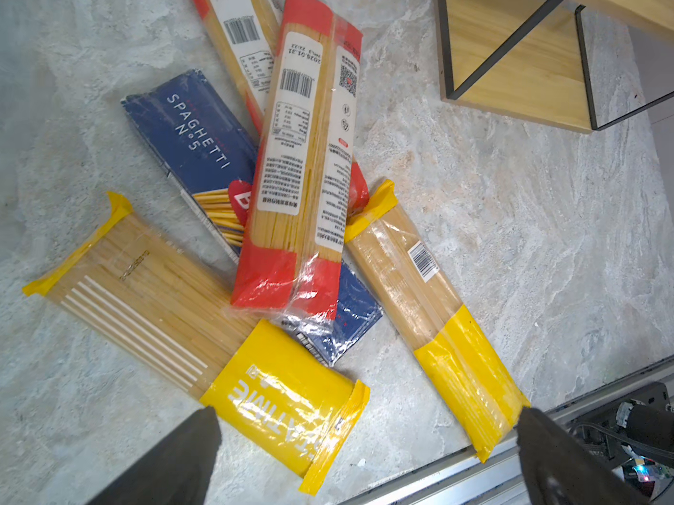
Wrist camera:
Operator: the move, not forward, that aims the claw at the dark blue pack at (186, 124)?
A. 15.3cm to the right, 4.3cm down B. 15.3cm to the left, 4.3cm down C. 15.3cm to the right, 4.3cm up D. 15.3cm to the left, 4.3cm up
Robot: D. 15.3cm to the left, 4.3cm up
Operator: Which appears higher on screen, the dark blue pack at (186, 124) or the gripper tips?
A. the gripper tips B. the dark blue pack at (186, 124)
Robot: B. the dark blue pack at (186, 124)
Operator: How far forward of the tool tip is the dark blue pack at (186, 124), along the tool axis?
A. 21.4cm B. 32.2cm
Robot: A. 21.4cm
